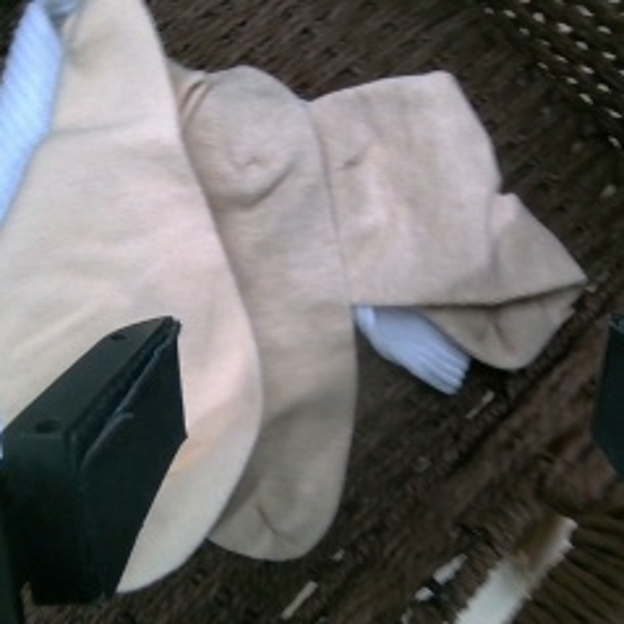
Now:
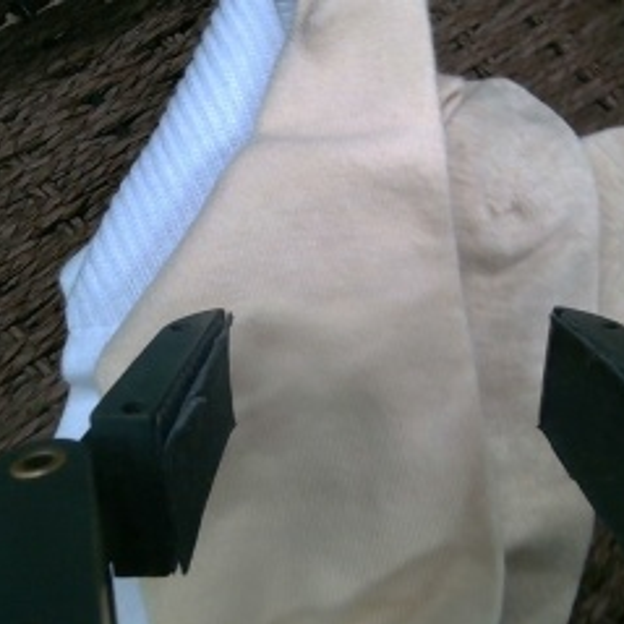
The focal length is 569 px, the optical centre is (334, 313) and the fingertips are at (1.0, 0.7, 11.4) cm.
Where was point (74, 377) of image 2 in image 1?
out of view
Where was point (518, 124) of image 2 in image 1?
[250, 99]
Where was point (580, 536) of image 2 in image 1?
[349, 388]
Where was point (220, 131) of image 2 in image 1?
[28, 131]
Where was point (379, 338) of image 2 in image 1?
[160, 261]
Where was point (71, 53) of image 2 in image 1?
out of view
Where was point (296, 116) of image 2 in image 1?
[76, 114]
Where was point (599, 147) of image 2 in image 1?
[320, 108]
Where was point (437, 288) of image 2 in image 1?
[194, 222]
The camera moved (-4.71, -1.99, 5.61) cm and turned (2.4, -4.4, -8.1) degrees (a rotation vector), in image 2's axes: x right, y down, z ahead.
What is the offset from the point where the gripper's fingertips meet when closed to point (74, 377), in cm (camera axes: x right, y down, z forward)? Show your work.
Match in image 1: out of view, so can't triangulate
Depth by eye ≈ 12.4 cm
Right of the camera = (x - centre x) * depth / focal length = (74 - 334) * 12.4 / 569 = -5.7 cm
Down from the camera = (y - centre y) * depth / focal length = (377 - 313) * 12.4 / 569 = 1.4 cm
Offset = (right, down, depth) - fingertips = (-5.7, 1.4, 12.4) - (1.0, 0.7, 11.4) = (-6.7, 0.7, 1.0) cm
Would the fingertips close on that exact spot? no
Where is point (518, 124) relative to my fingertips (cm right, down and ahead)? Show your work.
Match in image 1: (250, 99)
Lens distortion: small
Without the rotation = (250, 99) rotated by (-2.4, 4.4, 8.1) degrees = (324, 121)
Shift in x = 324 - 518 = -194 px
Pixels from centre = 324 - 334 = -10 px
Depth = (focal length * move right - pixels from centre * move ahead) / shift = (569 * (-4.71) - (-10) * 5.61) / (-194) = (-2679.99 - (-56.1)) / (-194) = -2623.89 / (-194) = 13.5 cm
Right of the camera = (x - centre x) * depth / focal length = (518 - 334) * 13.5 / 569 = 4.4 cm
Down from the camera = (y - centre y) * depth / focal length = (124 - 313) * 13.5 / 569 = -4.5 cm
Offset = (right, down, depth) - fingertips = (4.4, -4.5, 13.5) - (1.0, 0.7, 11.4) = (3.4, -5.2, 2.1) cm
Would the fingertips close on that exact spot? no
